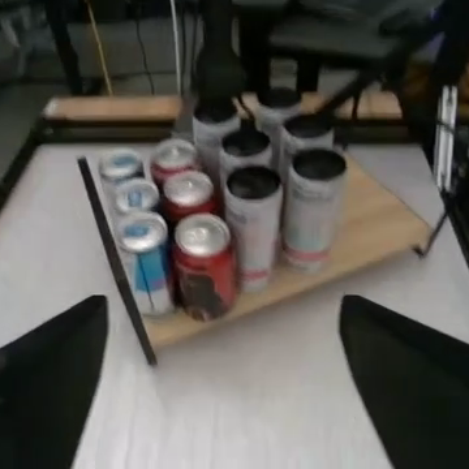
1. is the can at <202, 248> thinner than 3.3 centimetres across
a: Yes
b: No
b
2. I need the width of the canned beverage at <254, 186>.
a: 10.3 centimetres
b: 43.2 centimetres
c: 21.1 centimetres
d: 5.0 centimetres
d
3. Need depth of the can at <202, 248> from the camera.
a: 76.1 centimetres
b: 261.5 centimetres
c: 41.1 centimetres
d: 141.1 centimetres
c
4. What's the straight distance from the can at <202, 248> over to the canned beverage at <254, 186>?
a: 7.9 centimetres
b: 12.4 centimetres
a
